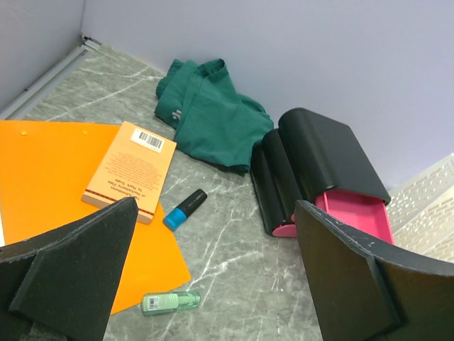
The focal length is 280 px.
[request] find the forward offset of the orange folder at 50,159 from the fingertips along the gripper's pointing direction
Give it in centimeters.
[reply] 19.6 cm.
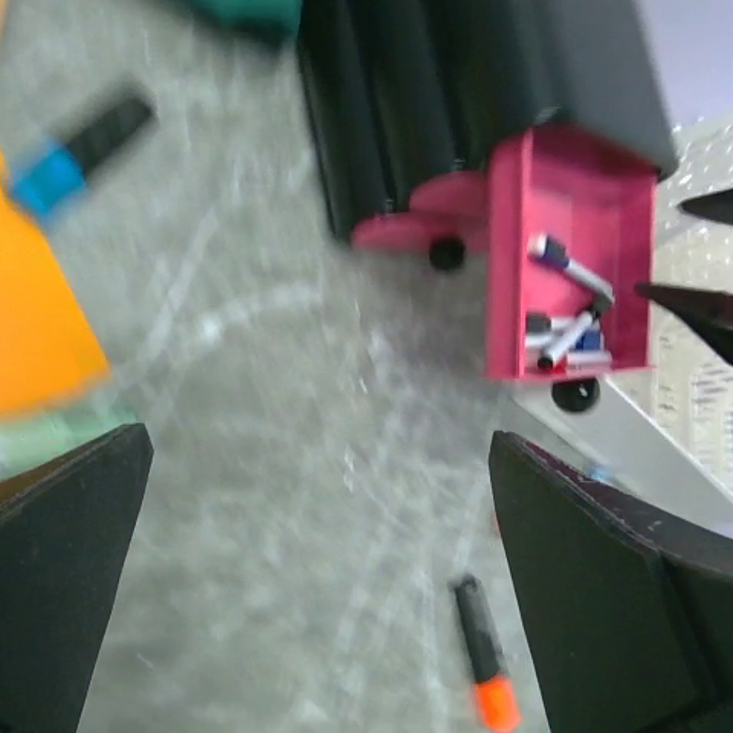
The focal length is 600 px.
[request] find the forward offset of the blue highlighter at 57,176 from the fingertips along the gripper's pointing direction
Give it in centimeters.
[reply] 18.3 cm.
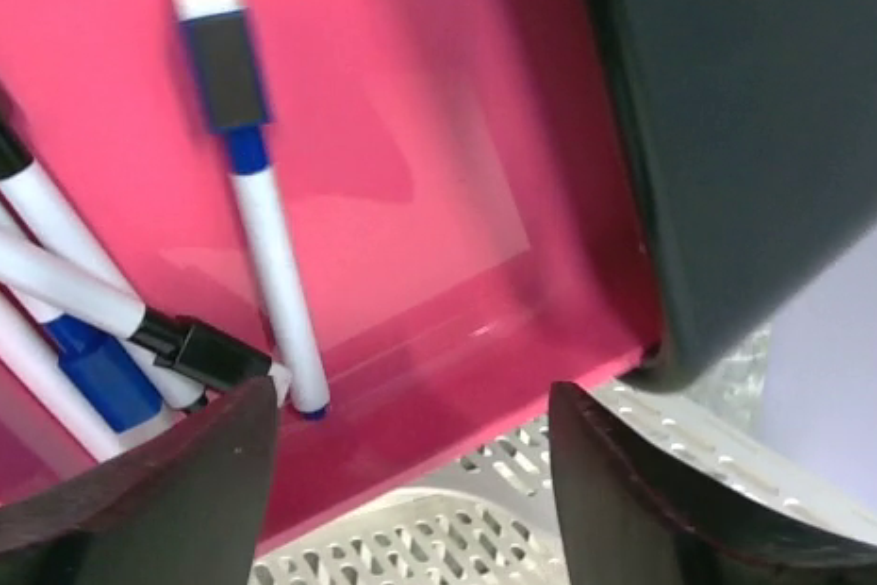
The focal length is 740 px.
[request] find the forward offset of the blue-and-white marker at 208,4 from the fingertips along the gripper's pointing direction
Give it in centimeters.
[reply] 4.8 cm.
